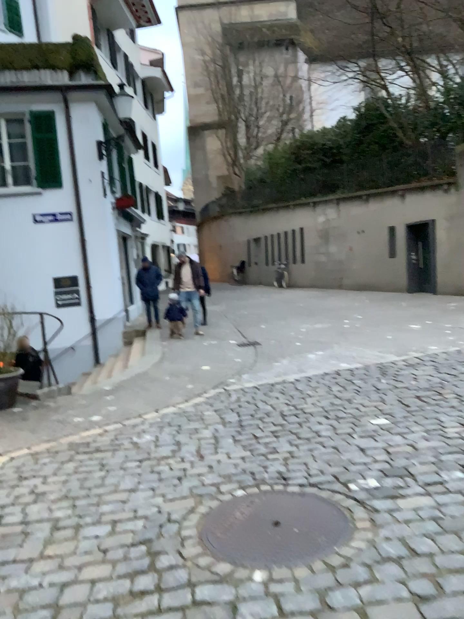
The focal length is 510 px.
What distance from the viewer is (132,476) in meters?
3.26

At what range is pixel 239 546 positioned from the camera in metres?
2.30

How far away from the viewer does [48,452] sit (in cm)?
393

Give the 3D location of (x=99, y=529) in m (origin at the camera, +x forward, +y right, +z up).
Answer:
(2.61, -0.67, -1.16)

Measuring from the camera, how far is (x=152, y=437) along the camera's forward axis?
4082mm

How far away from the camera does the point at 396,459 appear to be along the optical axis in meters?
3.18

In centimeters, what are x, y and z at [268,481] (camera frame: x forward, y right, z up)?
(300, 22, -105)

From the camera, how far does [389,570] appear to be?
203 cm

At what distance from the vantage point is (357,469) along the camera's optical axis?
3.09m

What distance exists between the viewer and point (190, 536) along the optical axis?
242 cm

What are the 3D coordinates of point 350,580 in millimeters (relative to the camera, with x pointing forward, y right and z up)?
(1979, 463, -1074)

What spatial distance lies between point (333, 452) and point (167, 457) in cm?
115

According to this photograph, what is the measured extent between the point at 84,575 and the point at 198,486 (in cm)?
92

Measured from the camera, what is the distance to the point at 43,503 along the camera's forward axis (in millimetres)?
3021
